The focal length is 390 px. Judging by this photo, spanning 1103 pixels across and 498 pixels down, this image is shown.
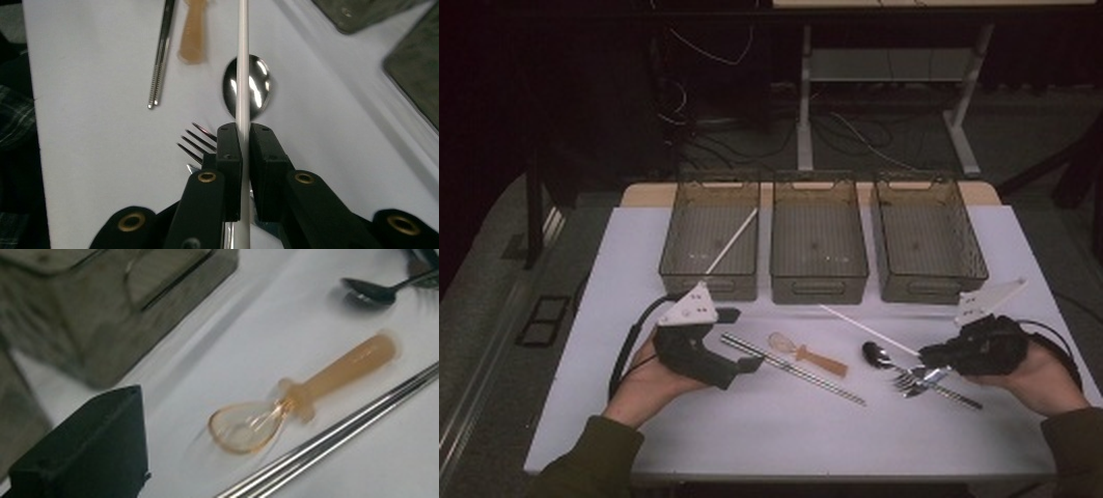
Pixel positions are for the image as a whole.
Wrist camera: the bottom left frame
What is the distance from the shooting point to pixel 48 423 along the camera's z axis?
204 mm

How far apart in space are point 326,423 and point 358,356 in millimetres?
43

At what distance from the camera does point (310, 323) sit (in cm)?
25.7

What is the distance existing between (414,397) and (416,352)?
0.04 metres

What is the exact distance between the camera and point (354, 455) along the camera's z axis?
0.19 metres

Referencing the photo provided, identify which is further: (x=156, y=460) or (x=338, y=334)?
(x=338, y=334)

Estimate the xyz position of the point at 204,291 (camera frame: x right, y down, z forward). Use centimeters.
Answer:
(-0.9, -5.6, 27.0)

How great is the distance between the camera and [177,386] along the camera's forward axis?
0.23 meters

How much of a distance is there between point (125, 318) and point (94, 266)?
0.04 m

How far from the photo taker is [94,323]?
7.72 inches

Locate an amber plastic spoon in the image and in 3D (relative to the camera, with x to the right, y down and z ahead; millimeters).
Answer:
(299, 401), at (42, 15, 202)

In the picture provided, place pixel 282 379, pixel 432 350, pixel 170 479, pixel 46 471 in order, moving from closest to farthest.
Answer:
1. pixel 46 471
2. pixel 170 479
3. pixel 282 379
4. pixel 432 350

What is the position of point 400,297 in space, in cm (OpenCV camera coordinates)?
(13.2, -5.7, 27.5)

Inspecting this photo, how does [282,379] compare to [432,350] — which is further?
[432,350]

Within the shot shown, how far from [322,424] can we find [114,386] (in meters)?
0.12

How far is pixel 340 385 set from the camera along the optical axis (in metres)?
0.21

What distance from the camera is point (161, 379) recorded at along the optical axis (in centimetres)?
22.9

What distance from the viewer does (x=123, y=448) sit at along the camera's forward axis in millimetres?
88
